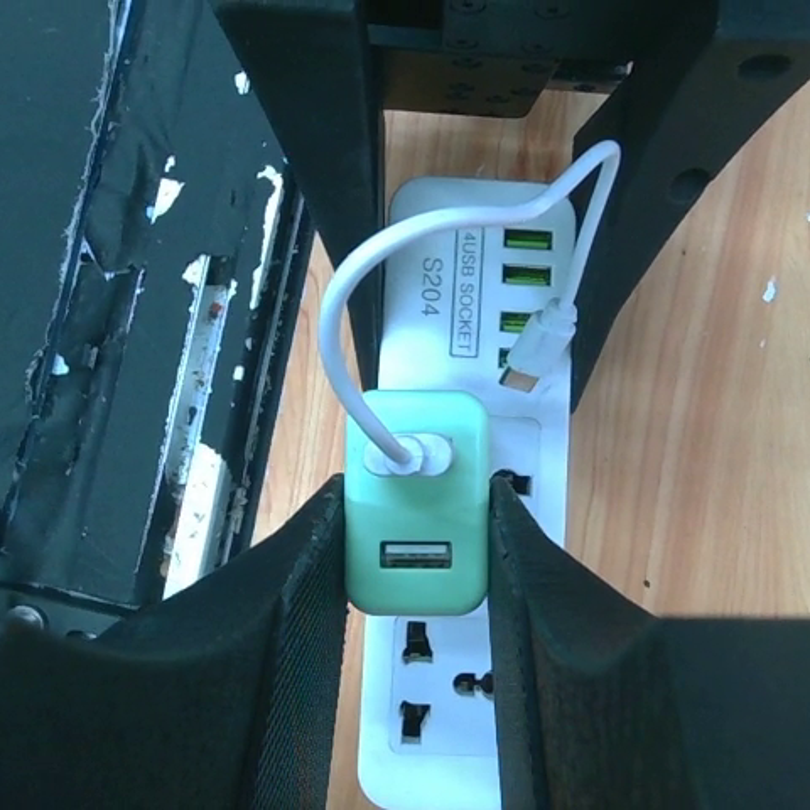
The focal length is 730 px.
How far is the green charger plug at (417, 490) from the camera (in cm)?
12.8
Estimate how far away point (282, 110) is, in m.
0.125
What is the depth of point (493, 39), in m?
0.139
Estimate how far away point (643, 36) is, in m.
0.132
